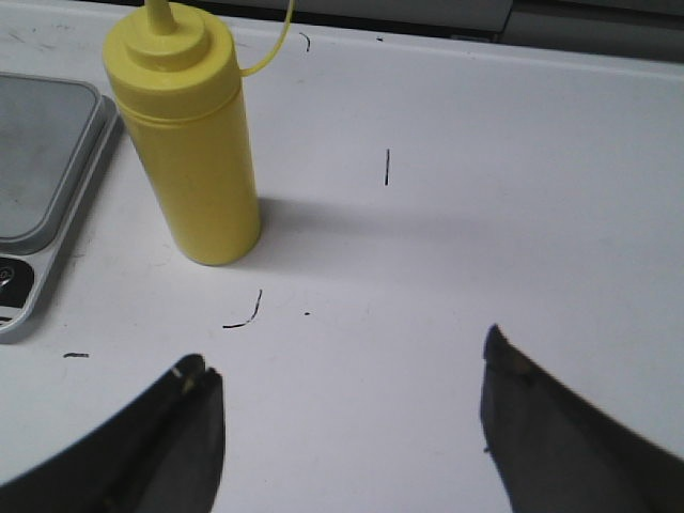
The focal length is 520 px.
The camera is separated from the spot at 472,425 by 12.9 inches.
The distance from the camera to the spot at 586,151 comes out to 17.8 inches.
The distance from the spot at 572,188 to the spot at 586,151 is 1.8 inches.
